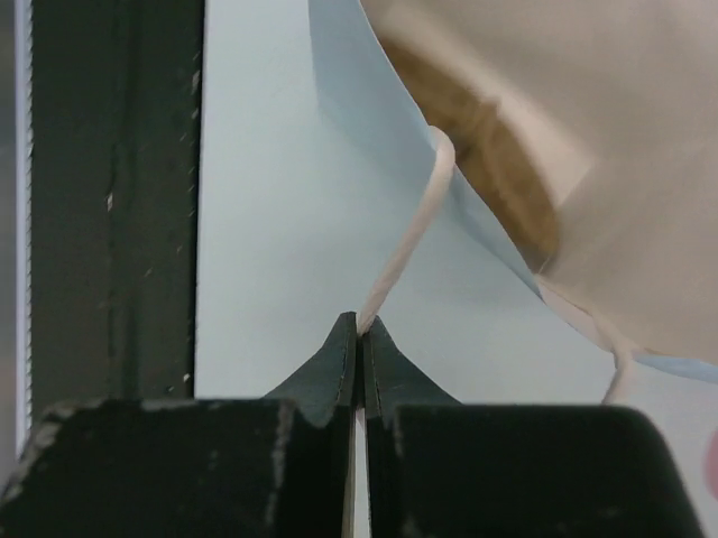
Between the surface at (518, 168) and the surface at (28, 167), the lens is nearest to the surface at (518, 168).
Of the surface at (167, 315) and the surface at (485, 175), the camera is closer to the surface at (485, 175).
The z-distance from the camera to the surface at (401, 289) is 37.5 centimetres.
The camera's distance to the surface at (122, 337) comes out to 34.4 centimetres.
